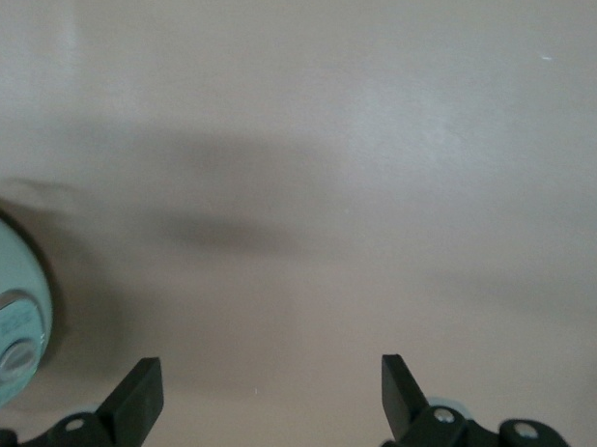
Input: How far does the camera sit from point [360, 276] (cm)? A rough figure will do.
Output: 41 centimeters.
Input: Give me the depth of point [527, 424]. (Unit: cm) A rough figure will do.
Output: 10 centimeters.
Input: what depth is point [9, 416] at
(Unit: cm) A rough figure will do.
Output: 47 centimeters.
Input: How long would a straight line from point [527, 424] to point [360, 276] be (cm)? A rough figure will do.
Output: 31 centimeters.
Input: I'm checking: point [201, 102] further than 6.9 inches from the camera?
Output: Yes.
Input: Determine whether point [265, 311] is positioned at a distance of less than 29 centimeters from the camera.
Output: No.
